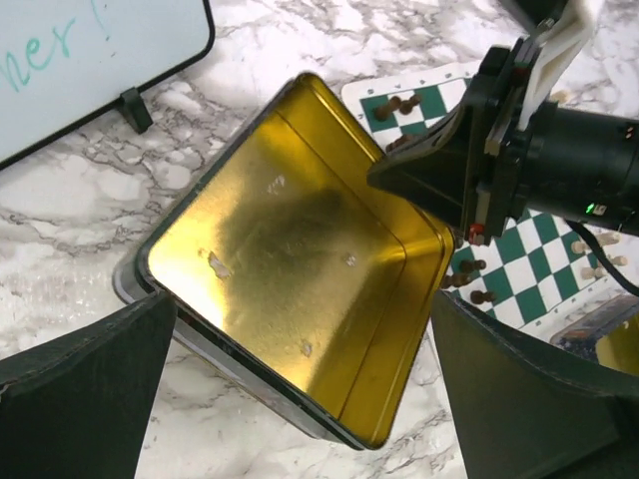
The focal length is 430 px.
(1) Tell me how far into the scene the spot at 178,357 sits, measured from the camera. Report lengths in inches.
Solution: approx. 13.4 inches
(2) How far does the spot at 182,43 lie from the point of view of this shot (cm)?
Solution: approx. 34.3 centimeters
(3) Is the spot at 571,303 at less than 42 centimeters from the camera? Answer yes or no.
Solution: no
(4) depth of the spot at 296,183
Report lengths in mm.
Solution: approx. 312 millimeters
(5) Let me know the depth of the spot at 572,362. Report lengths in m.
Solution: approx. 0.083 meters
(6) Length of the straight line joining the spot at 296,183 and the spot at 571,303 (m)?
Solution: approx. 0.419 meters
